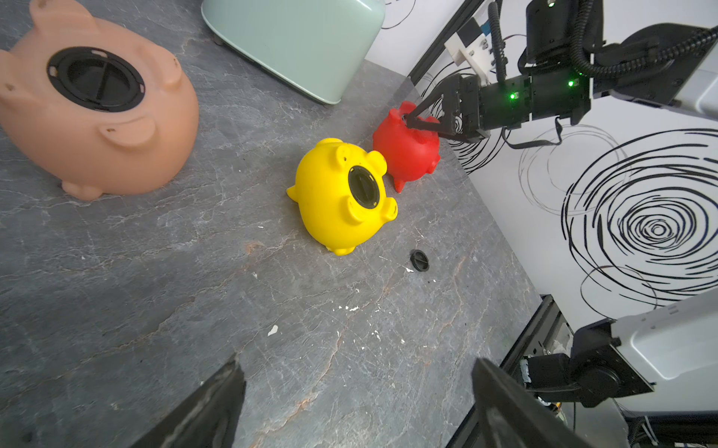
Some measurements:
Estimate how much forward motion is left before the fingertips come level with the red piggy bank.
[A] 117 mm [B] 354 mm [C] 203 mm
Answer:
[B] 354 mm
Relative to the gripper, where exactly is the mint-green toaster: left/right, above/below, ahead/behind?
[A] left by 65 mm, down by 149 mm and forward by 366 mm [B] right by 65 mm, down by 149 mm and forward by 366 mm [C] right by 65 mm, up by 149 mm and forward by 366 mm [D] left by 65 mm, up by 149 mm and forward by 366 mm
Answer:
[D] left by 65 mm, up by 149 mm and forward by 366 mm
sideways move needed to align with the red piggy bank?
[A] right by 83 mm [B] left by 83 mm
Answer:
[A] right by 83 mm
